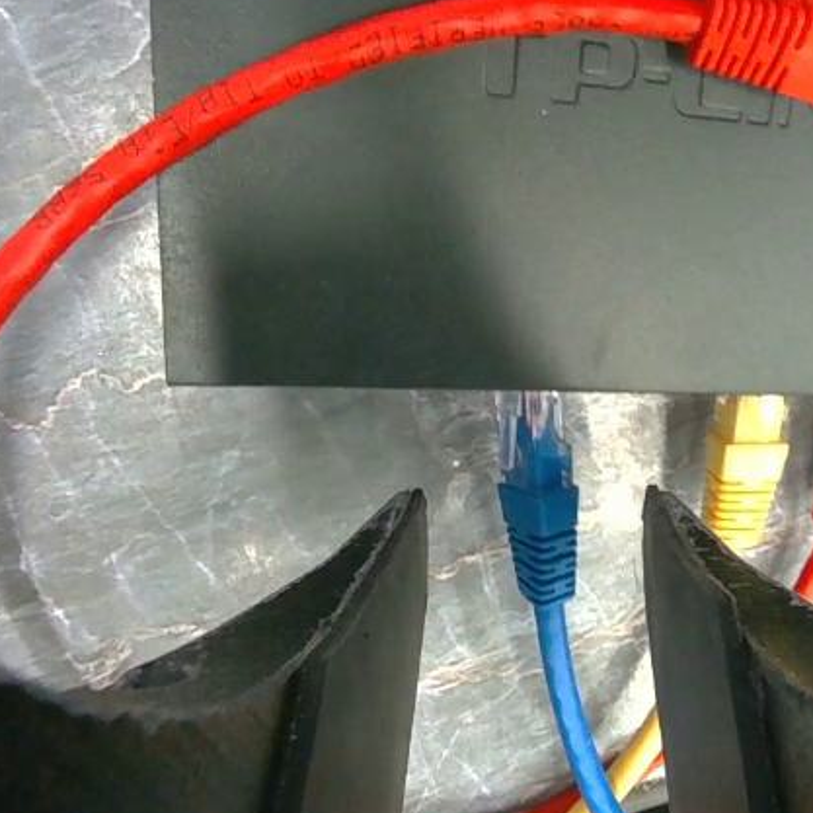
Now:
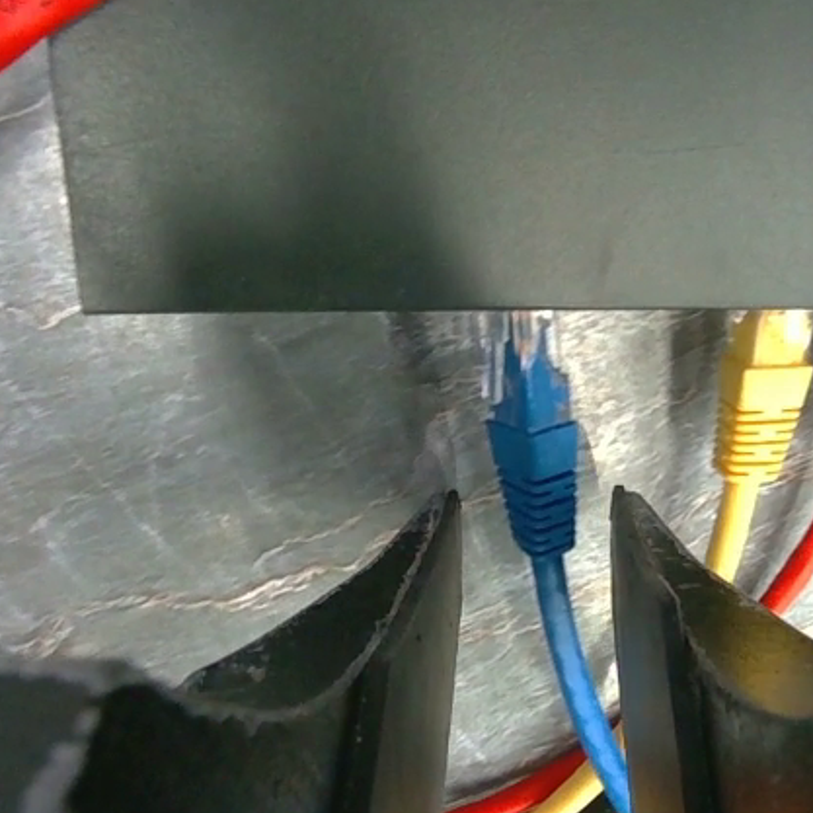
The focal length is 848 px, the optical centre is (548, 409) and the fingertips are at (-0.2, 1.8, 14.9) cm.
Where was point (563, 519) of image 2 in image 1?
[565, 572]
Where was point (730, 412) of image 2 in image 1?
[714, 482]
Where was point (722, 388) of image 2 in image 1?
[709, 461]
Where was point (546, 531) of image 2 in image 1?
[550, 582]
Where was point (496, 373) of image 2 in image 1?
[508, 442]
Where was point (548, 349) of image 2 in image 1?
[556, 423]
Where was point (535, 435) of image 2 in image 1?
[541, 497]
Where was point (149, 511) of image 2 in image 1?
[204, 550]
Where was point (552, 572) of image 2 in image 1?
[554, 620]
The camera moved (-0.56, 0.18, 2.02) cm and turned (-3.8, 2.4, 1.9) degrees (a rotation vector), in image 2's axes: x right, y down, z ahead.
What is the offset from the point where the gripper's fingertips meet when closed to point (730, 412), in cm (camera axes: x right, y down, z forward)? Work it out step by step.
Same point in image 1: (714, 482)
Lens distortion: small
Corrected for the turn = (714, 482) rotated by (3.8, -2.4, -1.9) degrees = (678, 420)
Parallax in x = 678 - 730 = -52 px
Pixels from centre = 678 - 548 = 130 px
Depth = (focal length * move right - pixels from centre * move ahead) / parallax = (848 * (-0.56) - 130 * 2.02) / (-52) = (-474.88 - 262.6) / (-52) = -737.48 / (-52) = 14.2 cm
Right of the camera = (x - centre x) * depth / focal length = (730 - 548) * 14.2 / 848 = 3.0 cm
Down from the camera = (y - centre y) * depth / focal length = (412 - 409) * 14.2 / 848 = 0.1 cm
From the fingertips = (right, down, depth) - fingertips = (3.0, 0.1, 14.2) - (-0.2, 1.8, 14.9) = (3.2, -1.7, -0.7) cm
Between the fingers? maybe
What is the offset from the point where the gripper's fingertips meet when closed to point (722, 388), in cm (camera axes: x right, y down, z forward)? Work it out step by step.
Same point in image 1: (709, 461)
Lens distortion: small
Corrected for the turn = (709, 461) rotated by (3.8, -2.4, -1.9) degrees = (673, 400)
Parallax in x = 673 - 722 = -49 px
Pixels from centre = 673 - 548 = 125 px
Depth = (focal length * move right - pixels from centre * move ahead) / parallax = (848 * (-0.56) - 125 * 2.02) / (-49) = (-474.88 - 252.5) / (-49) = -727.38 / (-49) = 14.8 cm
Right of the camera = (x - centre x) * depth / focal length = (722 - 548) * 14.8 / 848 = 3.0 cm
Down from the camera = (y - centre y) * depth / focal length = (388 - 409) * 14.8 / 848 = -0.4 cm
From the fingertips = (right, down, depth) - fingertips = (3.0, -0.4, 14.8) - (-0.2, 1.8, 14.9) = (3.2, -2.2, -0.1) cm
Between the fingers? no
